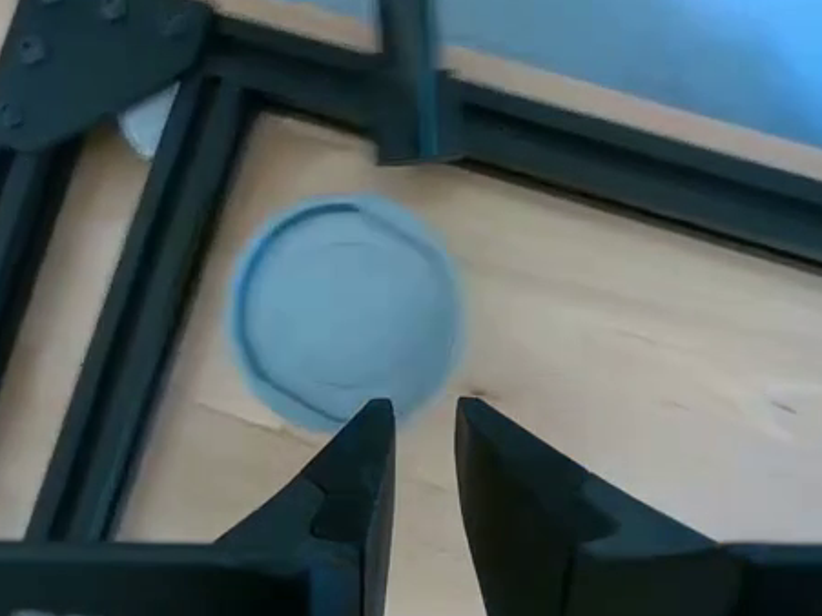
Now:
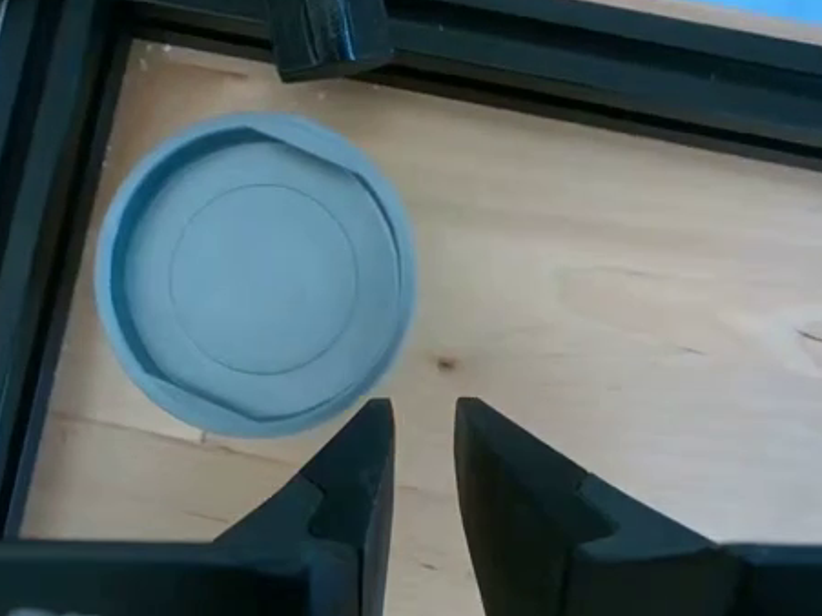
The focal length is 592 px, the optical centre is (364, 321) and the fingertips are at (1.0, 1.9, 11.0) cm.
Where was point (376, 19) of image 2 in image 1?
[455, 127]
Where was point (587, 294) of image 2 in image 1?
[603, 351]
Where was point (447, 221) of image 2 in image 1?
[495, 280]
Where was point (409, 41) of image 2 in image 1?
[479, 142]
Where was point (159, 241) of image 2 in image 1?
[273, 279]
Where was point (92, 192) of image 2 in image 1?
[218, 226]
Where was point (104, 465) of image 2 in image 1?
[206, 442]
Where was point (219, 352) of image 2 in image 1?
[308, 367]
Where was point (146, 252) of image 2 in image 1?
[263, 286]
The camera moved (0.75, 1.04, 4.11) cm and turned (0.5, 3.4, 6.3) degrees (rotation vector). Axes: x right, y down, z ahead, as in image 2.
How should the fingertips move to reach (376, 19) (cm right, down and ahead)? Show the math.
In image 1: (455, 127)
Lens distortion: small
Without the rotation = (455, 127) rotated by (-0.5, -3.4, -6.3) degrees = (398, 127)
Parallax in y = 127 - 19 = 108 px
Pixels from centre = 127 - 321 = -194 px
Depth = (focal length * move down - pixels from centre * move ahead) / parallax = (592 * 1.04 - (-194) * 4.11) / 108 = (615.68 - (-797.34)) / 108 = 1413.02 / 108 = 13.1 cm
Right of the camera = (x - centre x) * depth / focal length = (376 - 364) * 13.1 / 592 = 0.3 cm
Down from the camera = (y - centre y) * depth / focal length = (19 - 321) * 13.1 / 592 = -6.7 cm
Offset = (right, down, depth) - fingertips = (0.3, -6.7, 13.1) - (1.0, 1.9, 11.0) = (-0.7, -8.6, 2.1) cm
Between the fingers? no
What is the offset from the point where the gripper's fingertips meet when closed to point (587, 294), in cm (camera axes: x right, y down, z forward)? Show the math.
In image 1: (603, 351)
Lens distortion: small
Without the rotation = (603, 351) rotated by (-0.5, -3.4, -6.3) degrees = (565, 332)
Parallax in y = 332 - 294 = 38 px
Pixels from centre = 332 - 321 = 11 px
Depth = (focal length * move down - pixels from centre * move ahead) / parallax = (592 * 1.04 - 11 * 4.11) / 38 = (615.68 - 45.21) / 38 = 570.47 / 38 = 15.0 cm
Right of the camera = (x - centre x) * depth / focal length = (587 - 364) * 15.0 / 592 = 5.7 cm
Down from the camera = (y - centre y) * depth / focal length = (294 - 321) * 15.0 / 592 = -0.7 cm
Offset = (right, down, depth) - fingertips = (5.7, -0.7, 15.0) - (1.0, 1.9, 11.0) = (4.7, -2.6, 4.0) cm
Between the fingers? no
